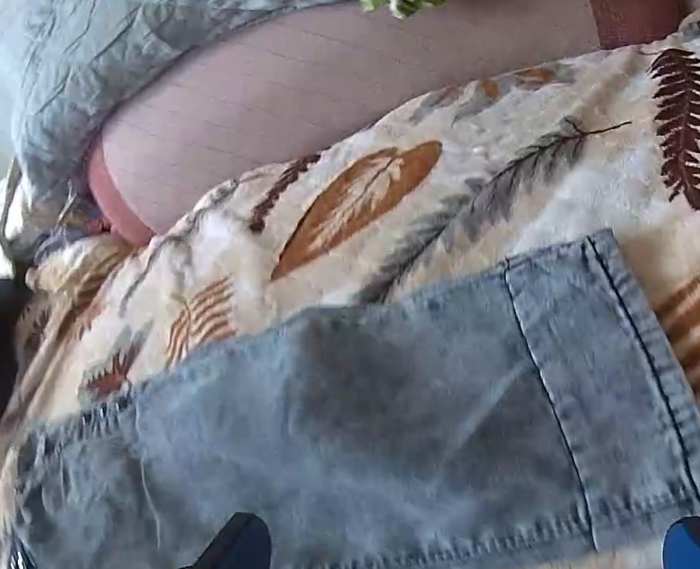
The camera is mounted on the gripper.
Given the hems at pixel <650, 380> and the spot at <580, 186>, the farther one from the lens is the spot at <580, 186>.
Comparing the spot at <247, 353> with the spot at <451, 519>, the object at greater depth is the spot at <247, 353>.
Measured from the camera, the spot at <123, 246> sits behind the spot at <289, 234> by 27.8 centimetres.
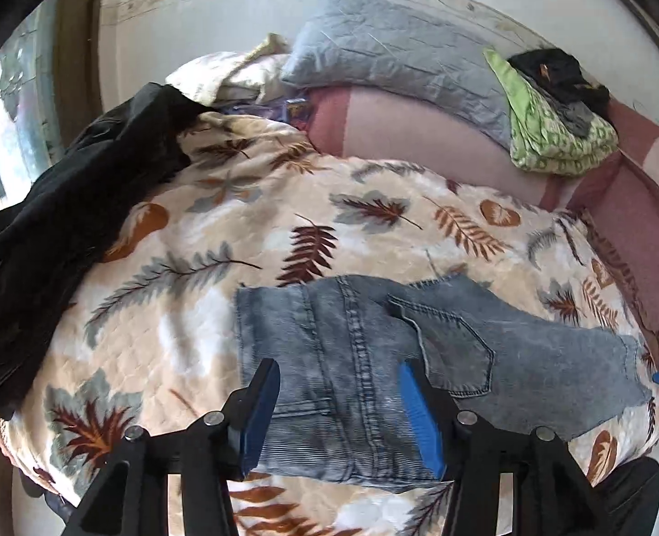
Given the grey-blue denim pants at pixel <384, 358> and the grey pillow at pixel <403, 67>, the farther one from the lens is the grey pillow.
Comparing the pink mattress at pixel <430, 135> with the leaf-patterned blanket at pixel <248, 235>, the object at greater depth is the pink mattress.
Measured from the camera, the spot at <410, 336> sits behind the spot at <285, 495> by 8.6 centimetres.
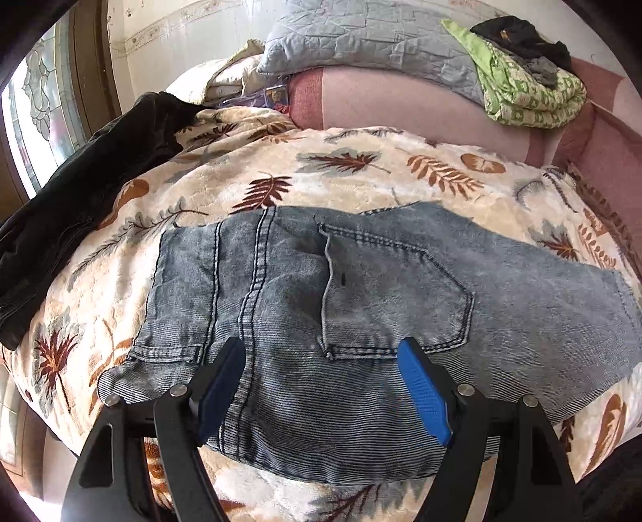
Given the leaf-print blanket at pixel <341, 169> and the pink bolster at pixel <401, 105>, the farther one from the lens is the pink bolster.
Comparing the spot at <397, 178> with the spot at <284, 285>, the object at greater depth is the spot at <397, 178>.
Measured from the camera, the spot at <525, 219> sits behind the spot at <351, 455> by 17.7 centimetres.
